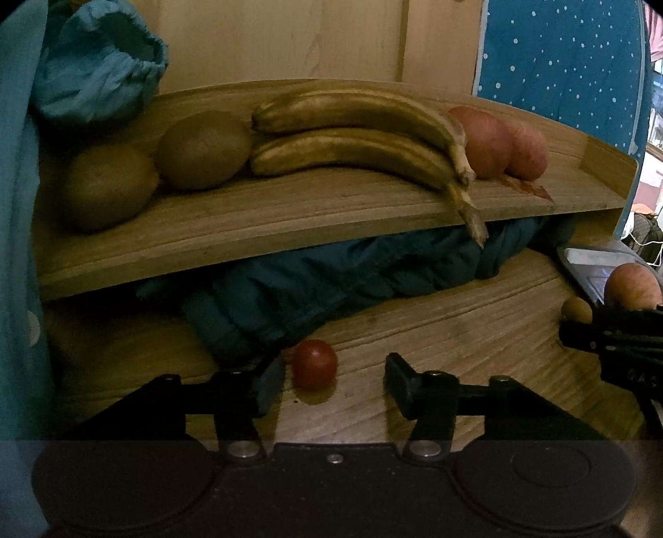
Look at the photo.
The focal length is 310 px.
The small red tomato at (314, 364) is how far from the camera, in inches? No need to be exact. Approximately 6 in.
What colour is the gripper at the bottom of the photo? The gripper is black.
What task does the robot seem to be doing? Picking up or sorting produce
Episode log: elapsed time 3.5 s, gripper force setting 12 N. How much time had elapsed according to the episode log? The elapsed time was 3.5 s.
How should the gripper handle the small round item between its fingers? Gently, to avoid squashing it
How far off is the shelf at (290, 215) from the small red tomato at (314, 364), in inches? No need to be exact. Roughly 3 in.
